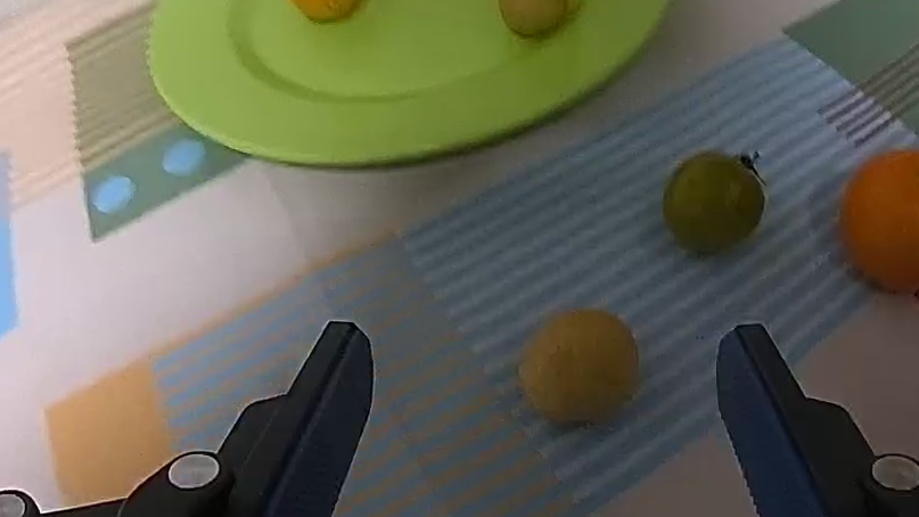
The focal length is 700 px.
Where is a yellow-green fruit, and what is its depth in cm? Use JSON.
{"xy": [581, 363], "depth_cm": 15.3}
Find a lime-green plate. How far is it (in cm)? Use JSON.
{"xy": [423, 71], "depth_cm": 24.9}
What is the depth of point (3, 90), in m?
0.261
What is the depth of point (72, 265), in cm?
19.9
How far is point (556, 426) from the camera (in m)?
0.163
